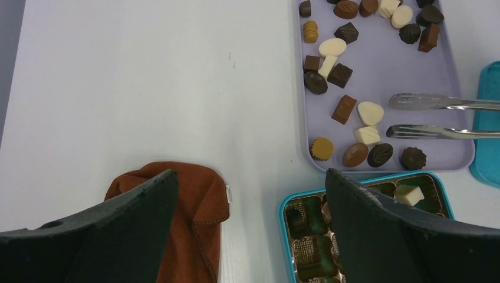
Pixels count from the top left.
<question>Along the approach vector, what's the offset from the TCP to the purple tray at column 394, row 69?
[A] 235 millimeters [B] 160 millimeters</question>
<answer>[A] 235 millimeters</answer>
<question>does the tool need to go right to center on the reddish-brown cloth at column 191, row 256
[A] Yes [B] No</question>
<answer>[B] No</answer>
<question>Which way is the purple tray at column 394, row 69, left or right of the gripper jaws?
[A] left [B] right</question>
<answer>[B] right</answer>
